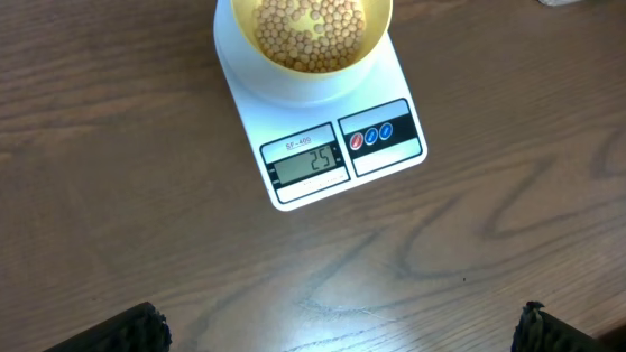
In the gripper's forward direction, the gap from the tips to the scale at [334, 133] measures 25.2 cm.
